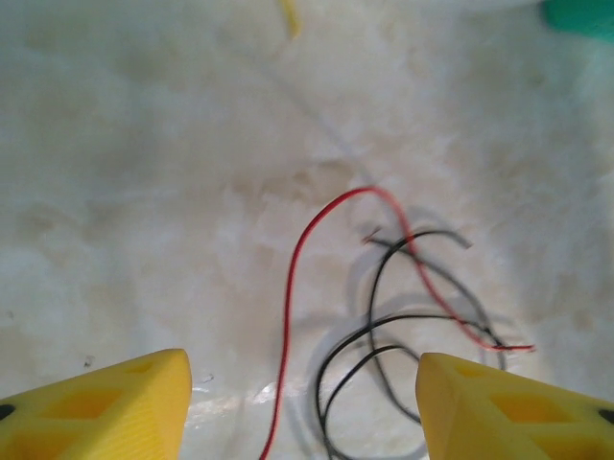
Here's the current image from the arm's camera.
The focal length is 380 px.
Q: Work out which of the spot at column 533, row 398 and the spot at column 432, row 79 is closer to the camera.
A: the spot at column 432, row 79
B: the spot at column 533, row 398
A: B
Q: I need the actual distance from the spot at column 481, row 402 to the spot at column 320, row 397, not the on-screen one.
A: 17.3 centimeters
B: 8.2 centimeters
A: A
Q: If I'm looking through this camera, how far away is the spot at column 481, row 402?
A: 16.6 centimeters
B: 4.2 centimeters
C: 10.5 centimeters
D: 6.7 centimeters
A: D
